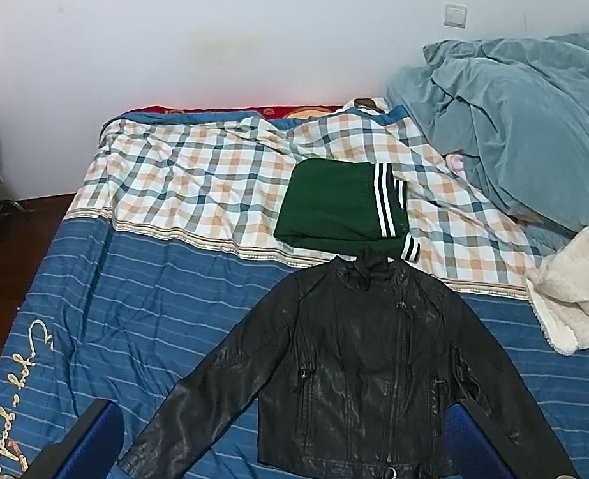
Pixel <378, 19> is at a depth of 111.1 cm.
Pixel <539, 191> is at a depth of 84.8 cm.
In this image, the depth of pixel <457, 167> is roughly 104.2 cm.
